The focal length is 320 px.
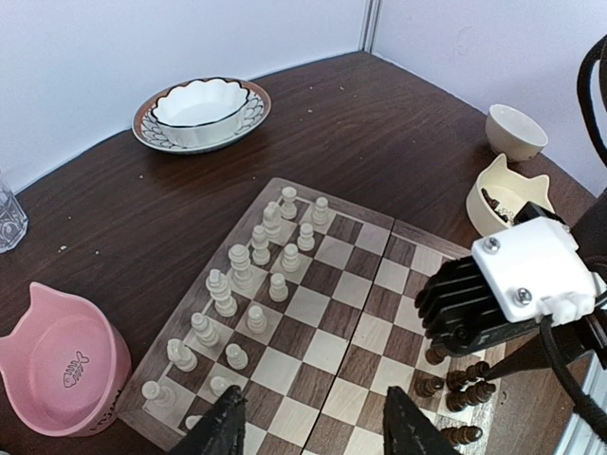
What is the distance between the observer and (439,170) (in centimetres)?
42.9

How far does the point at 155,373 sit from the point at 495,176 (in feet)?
1.516

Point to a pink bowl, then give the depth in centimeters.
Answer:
(57, 364), 21.4 centimeters

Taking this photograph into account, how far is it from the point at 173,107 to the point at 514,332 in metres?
0.488

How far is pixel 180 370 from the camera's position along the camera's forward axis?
21.6 cm

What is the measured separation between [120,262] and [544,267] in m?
0.355

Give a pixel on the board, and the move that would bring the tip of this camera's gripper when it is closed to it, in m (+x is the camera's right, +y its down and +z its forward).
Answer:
[327, 314], offset (0.012, 0.011, 0.167)

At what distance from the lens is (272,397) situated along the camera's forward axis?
0.215 metres

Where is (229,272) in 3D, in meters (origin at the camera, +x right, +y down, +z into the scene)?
(-0.074, 0.032, 0.277)

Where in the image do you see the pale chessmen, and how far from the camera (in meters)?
[242,261], 0.237 meters

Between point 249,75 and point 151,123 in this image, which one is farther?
point 249,75

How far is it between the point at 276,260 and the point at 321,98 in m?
0.360

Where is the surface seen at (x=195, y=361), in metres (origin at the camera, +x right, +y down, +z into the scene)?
(-0.090, 0.096, 0.223)

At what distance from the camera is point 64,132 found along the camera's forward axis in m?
0.378

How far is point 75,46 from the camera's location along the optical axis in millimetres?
312

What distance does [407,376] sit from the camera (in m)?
0.231

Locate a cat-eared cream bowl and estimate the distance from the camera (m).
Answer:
[503, 194], 0.397 m

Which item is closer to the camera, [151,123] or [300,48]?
[151,123]

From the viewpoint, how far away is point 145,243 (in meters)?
0.316

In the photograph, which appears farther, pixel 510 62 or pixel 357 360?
pixel 510 62

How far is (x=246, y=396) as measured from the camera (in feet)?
0.698
